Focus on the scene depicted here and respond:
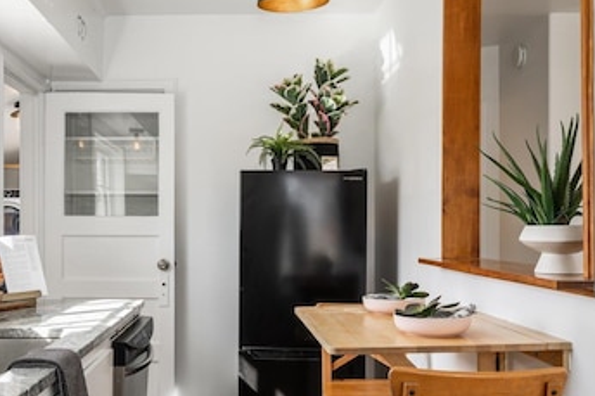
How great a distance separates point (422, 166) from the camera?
3.08 metres

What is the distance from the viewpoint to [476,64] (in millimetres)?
2731

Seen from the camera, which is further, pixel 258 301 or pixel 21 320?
pixel 258 301

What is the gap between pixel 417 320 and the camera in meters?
1.95

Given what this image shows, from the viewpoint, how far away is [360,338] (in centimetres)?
196

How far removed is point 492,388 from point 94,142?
9.52 ft

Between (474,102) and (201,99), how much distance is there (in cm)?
183

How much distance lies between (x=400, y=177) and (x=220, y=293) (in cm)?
129

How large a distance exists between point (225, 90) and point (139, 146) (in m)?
0.63

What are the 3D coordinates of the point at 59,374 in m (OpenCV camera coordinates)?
(-0.59, 0.44, 1.56)

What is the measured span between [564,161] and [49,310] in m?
1.89

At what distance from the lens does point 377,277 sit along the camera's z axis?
13.0 ft

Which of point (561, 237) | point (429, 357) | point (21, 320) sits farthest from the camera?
point (429, 357)

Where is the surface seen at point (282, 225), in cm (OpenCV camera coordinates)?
(-8, 14, 333)

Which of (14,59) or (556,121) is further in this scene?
(556,121)

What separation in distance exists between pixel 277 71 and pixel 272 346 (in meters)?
1.69

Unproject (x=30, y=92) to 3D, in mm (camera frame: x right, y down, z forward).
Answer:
(-1569, -621, 3728)

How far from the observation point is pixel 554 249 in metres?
1.85

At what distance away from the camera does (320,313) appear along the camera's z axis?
95.7 inches

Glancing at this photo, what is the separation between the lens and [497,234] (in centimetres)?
451

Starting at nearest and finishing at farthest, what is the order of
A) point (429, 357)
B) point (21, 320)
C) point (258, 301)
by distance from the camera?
point (21, 320)
point (429, 357)
point (258, 301)

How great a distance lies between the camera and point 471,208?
8.94 ft
